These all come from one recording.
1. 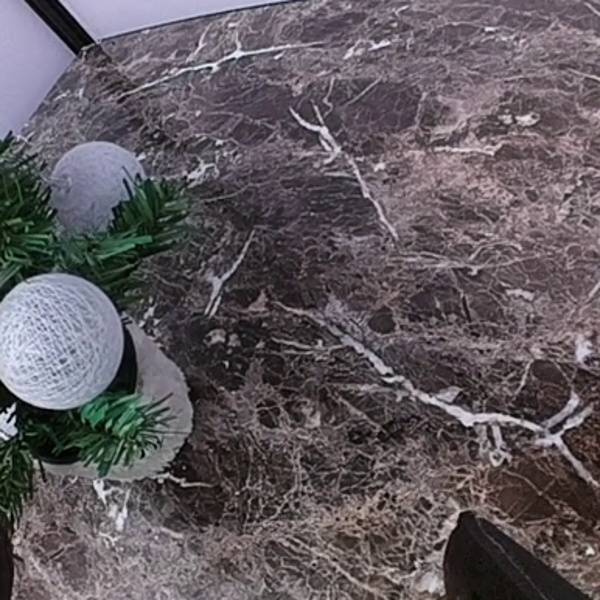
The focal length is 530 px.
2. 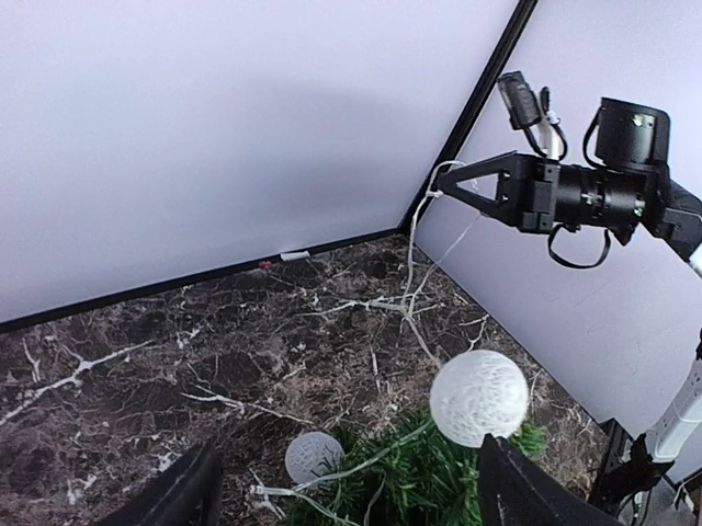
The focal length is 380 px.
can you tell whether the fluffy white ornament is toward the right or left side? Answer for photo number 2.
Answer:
right
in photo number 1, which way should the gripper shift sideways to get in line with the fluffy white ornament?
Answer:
left
